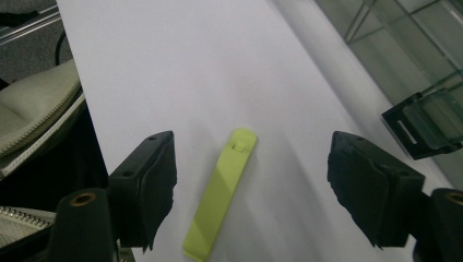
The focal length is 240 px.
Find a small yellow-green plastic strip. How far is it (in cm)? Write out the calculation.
Location: (221, 191)
Opposite edges: (205, 188), (232, 199)
Size in the image = √((232 - 205)² + (199 - 188)²) = 29 px
Actual size ≈ 1.5 cm
Depth = focal length · actual size / size in the image = 240 · 1.5 / 29 = 12.4 cm
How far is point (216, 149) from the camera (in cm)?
12.9
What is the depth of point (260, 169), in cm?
12.4
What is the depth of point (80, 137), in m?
0.19
